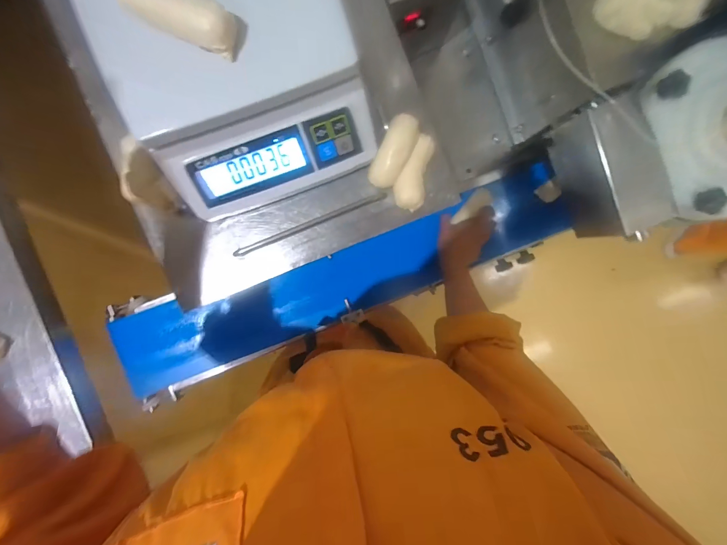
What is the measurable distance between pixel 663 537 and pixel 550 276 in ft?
6.713

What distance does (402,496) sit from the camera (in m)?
0.178

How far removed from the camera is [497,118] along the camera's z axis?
681mm

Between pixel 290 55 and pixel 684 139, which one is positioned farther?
pixel 684 139

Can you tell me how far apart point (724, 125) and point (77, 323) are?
1.075 m

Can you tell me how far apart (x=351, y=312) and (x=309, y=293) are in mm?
94

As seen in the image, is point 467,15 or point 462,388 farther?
point 467,15

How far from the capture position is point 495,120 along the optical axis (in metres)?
0.687

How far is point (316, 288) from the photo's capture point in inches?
24.98

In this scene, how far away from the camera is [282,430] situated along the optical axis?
0.726 ft

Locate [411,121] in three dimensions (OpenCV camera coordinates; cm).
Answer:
(6.2, -19.5, 40.6)

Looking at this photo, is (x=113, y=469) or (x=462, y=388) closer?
(x=462, y=388)

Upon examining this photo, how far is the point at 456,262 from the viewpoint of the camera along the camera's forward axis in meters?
0.552

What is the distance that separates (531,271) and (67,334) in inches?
86.57

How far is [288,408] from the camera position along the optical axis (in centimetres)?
23.8

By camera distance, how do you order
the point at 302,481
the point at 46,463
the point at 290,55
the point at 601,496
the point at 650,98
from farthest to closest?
1. the point at 650,98
2. the point at 290,55
3. the point at 46,463
4. the point at 601,496
5. the point at 302,481

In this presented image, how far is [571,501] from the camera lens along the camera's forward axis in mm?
179

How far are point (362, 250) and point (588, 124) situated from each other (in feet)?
1.360

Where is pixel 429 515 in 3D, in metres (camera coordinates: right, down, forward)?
(0.036, 0.131, 0.171)

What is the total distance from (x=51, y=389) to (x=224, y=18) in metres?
0.614

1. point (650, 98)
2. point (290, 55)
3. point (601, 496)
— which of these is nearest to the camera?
point (601, 496)

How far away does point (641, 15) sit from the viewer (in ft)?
1.487

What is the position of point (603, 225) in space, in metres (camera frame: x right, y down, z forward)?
(0.400, -0.078, 0.526)
